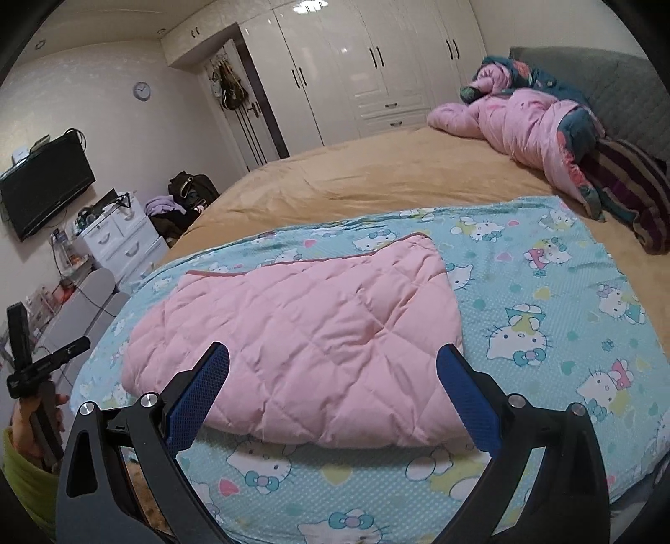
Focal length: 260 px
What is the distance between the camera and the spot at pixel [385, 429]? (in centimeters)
20.6 centimeters
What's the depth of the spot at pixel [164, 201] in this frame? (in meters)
1.665 meters
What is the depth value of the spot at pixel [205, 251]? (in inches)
31.8 inches
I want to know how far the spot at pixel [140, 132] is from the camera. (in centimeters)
165.0 centimeters
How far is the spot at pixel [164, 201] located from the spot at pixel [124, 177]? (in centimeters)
53.6 centimeters
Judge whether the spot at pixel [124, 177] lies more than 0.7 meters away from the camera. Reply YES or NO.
YES
